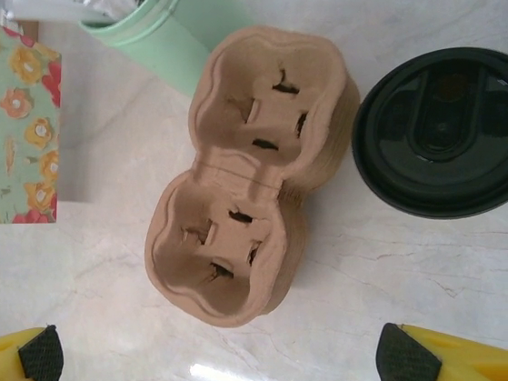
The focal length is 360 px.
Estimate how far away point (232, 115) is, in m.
0.286
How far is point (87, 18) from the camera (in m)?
0.274
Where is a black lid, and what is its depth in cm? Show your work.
Location: (430, 143)
Endpoints: (430, 53), (430, 216)
Apparent size = 216 - 53 = 163 px
Actual size ≈ 8.2 cm
Distance from the camera = focal length × actual size / apparent size = 360 × 8.2 / 163 = 18.1 cm
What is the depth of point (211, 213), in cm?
30.4
